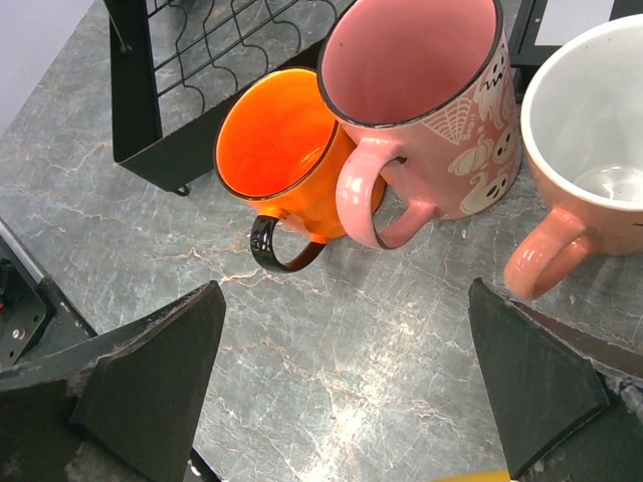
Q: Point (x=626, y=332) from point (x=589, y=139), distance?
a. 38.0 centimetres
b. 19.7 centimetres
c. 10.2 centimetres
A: c
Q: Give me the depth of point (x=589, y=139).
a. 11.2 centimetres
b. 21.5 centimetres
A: b
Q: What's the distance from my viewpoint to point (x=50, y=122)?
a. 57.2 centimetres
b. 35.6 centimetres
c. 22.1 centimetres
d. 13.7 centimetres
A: a
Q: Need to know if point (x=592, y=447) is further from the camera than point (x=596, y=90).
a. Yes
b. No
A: b
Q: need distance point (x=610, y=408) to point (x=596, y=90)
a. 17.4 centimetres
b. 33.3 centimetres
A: a
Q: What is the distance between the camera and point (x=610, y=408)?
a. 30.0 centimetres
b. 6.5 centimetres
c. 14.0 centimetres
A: b
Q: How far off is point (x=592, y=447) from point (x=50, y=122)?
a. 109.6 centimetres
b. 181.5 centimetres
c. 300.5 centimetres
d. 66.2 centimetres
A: d
